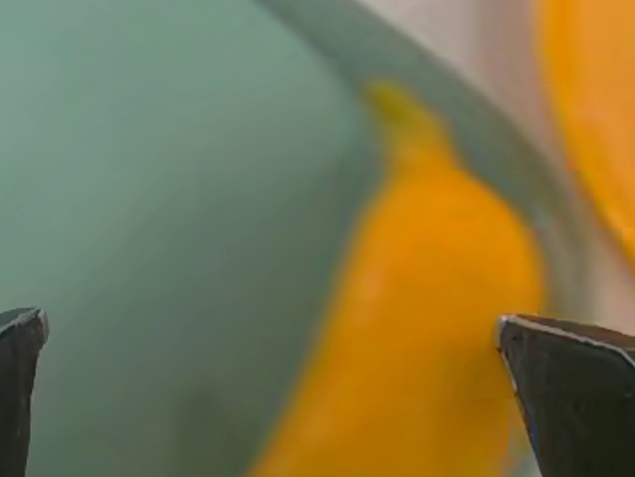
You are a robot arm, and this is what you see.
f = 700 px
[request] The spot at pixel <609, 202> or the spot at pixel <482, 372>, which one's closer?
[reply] The spot at pixel <482, 372>.
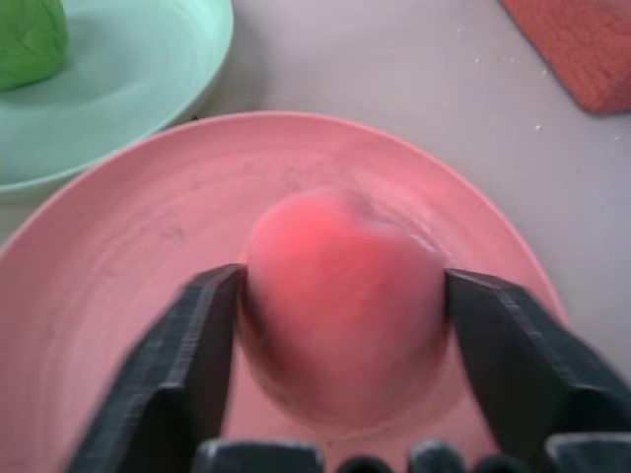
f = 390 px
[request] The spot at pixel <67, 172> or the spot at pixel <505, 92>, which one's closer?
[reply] The spot at pixel <67, 172>.
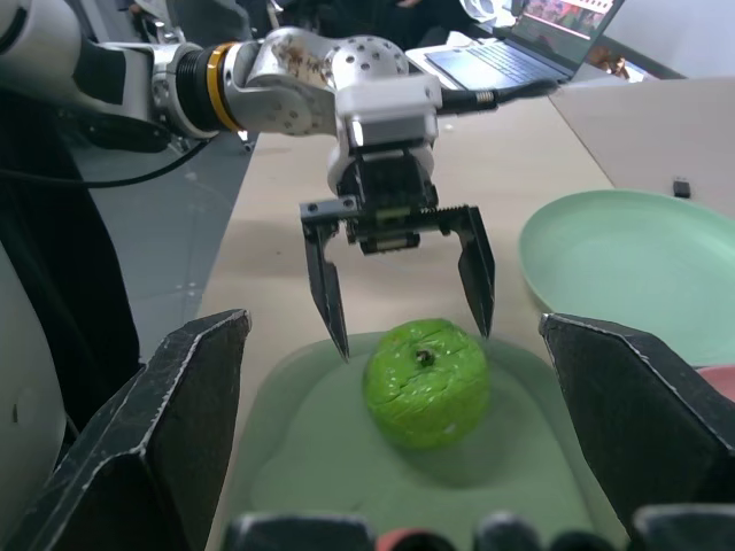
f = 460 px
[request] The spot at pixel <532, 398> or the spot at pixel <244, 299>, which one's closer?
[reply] The spot at pixel <532, 398>.
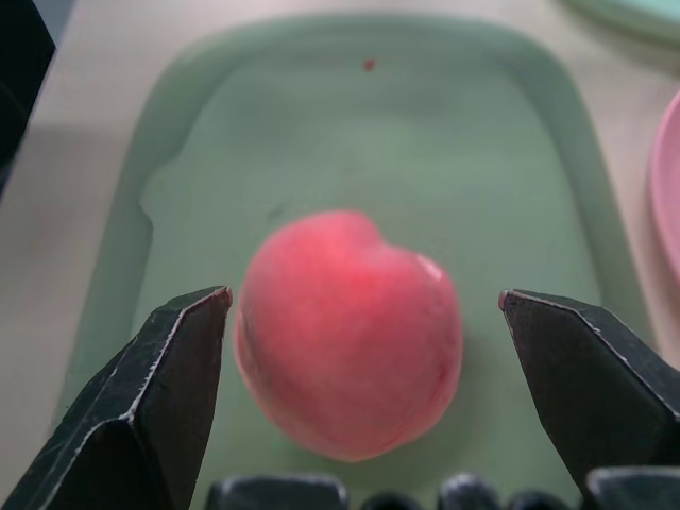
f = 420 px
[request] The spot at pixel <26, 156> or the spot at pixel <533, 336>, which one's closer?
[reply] The spot at pixel <533, 336>.
